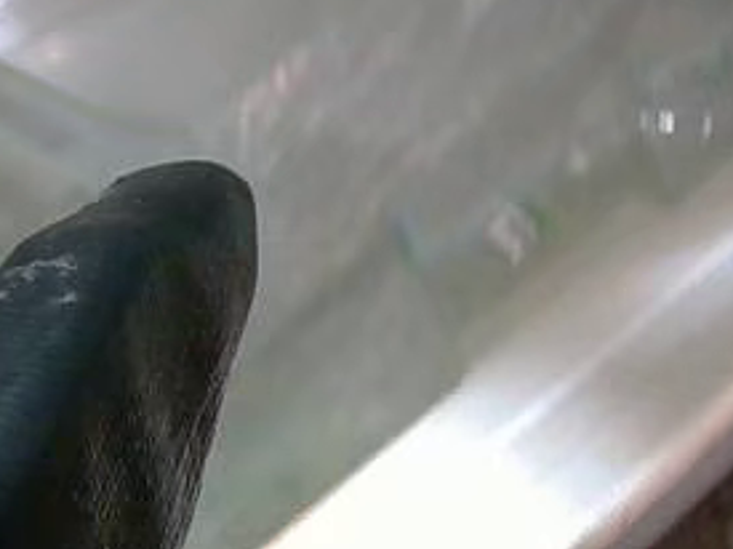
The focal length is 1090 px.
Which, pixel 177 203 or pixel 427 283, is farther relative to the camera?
pixel 427 283

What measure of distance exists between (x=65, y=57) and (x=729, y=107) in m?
0.271

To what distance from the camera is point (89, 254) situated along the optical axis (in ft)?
0.256

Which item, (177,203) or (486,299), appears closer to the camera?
(177,203)

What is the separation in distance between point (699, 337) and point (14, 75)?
0.243 metres

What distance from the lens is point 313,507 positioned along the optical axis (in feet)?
1.305

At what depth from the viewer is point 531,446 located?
0.381 m

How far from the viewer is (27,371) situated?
6.7cm

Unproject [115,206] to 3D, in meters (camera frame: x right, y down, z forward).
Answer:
(-0.019, -0.006, 0.088)

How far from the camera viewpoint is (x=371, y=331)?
0.390m

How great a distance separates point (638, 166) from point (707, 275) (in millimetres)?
55

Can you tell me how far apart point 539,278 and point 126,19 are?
197 millimetres

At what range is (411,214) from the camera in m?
0.383

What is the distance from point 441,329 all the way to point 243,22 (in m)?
0.142

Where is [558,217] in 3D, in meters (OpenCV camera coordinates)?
(0.077, -0.023, 0.422)

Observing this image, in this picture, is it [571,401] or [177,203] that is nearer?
[177,203]

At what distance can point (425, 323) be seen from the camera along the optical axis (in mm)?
401

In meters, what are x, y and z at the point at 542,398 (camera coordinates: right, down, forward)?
(0.065, 0.045, 0.393)

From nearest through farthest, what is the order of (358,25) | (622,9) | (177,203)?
(177,203) → (358,25) → (622,9)

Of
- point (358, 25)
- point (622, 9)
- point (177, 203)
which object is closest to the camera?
point (177, 203)

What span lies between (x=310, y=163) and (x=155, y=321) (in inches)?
10.92

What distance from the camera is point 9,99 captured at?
0.976ft

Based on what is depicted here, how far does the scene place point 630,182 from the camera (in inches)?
16.91
